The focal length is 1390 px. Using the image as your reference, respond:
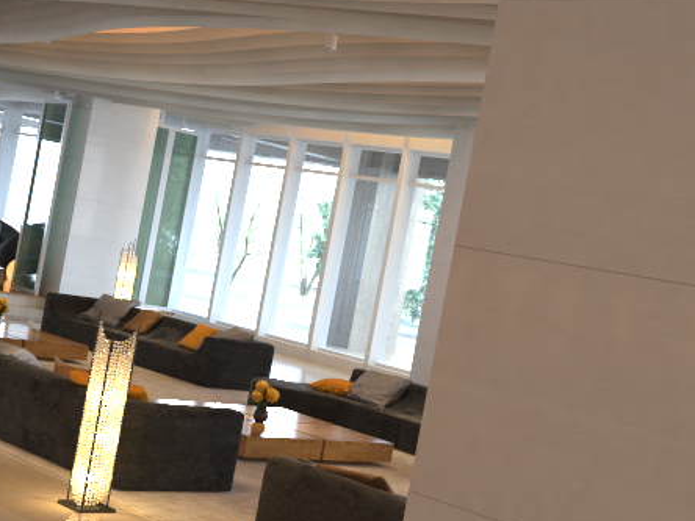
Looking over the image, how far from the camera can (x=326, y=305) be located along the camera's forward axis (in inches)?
871

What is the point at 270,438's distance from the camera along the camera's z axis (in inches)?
444

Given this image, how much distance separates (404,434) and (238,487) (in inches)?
140

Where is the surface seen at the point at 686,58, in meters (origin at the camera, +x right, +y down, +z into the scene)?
(0.74, -0.44, 3.00)

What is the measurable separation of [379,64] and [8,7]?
4728mm

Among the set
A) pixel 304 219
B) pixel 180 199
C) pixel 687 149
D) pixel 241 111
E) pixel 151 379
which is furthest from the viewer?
pixel 180 199

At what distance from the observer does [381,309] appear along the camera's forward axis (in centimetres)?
2100

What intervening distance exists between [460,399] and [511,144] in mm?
634

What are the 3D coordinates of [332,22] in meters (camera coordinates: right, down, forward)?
(-0.10, -1.80, 10.68)

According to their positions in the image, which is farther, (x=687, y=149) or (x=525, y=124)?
(x=525, y=124)

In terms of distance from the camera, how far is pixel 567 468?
310 cm

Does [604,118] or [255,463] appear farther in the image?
[255,463]

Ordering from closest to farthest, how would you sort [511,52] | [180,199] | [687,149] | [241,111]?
[687,149]
[511,52]
[241,111]
[180,199]

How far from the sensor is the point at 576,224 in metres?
3.18

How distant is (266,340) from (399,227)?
10.9 ft

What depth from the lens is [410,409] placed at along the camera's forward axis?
46.4ft

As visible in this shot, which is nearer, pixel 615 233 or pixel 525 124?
pixel 615 233

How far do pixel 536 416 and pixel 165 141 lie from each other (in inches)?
858

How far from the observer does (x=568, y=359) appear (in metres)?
3.14

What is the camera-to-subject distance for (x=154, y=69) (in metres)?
17.9

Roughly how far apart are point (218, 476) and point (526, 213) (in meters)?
6.66

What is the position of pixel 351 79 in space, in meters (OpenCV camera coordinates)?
(0.05, -1.83, 14.15)

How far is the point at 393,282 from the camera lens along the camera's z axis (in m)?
21.1
